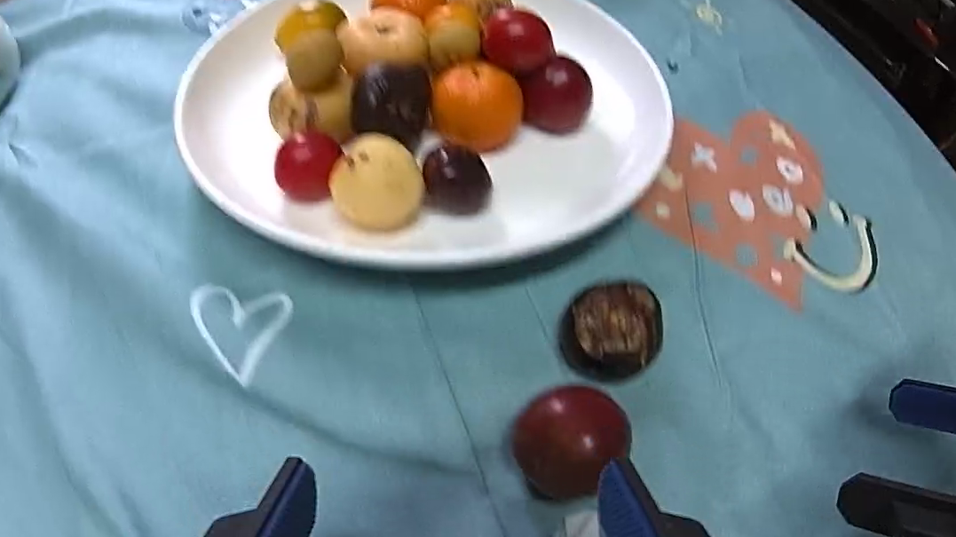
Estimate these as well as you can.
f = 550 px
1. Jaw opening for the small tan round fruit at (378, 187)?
Roughly 37 millimetres.
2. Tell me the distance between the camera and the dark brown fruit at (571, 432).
Roughly 167 millimetres.
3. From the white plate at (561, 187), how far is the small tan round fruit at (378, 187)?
Roughly 91 millimetres.
